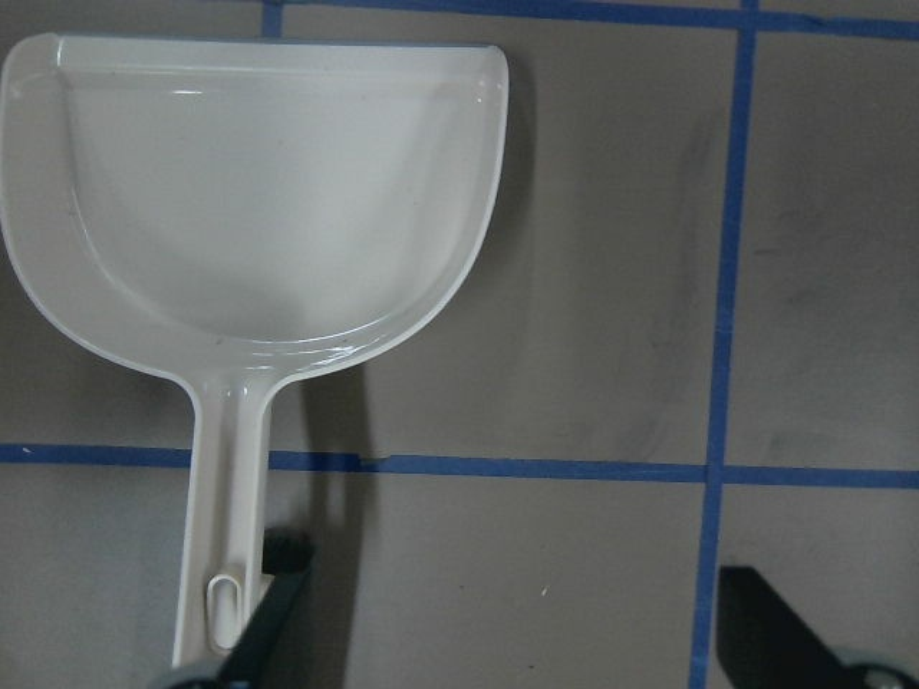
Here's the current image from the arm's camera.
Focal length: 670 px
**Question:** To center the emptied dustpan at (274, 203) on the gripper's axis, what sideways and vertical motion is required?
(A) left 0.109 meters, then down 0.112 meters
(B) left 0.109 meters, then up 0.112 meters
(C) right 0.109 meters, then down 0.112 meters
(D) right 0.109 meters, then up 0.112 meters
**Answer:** (B)

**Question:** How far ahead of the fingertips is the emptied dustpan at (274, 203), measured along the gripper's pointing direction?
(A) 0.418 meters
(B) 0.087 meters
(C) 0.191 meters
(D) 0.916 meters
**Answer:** (C)

